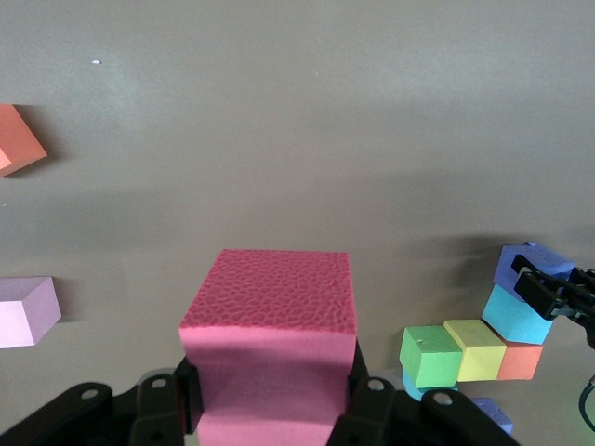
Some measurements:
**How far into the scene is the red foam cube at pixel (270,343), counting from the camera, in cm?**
11.7 centimeters

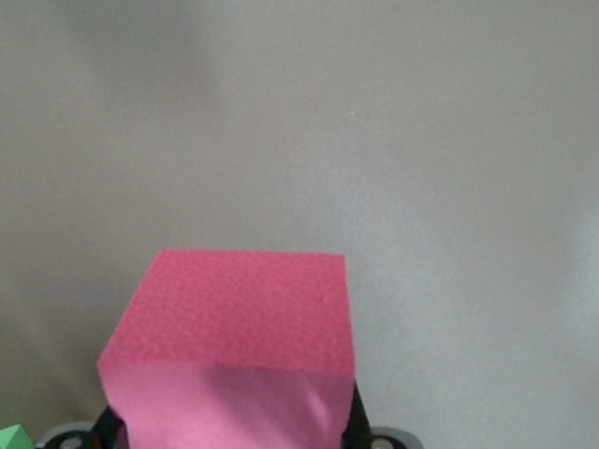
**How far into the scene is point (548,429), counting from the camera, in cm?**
48.1 centimeters

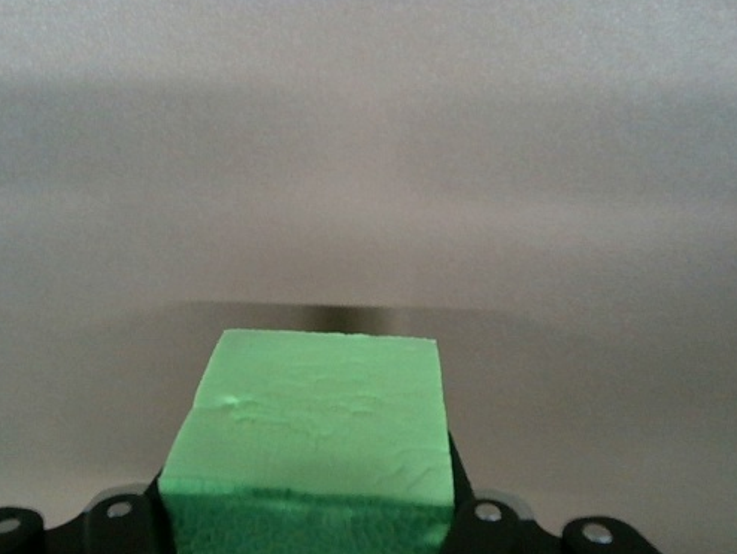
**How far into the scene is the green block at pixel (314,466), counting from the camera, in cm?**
12.4 centimeters

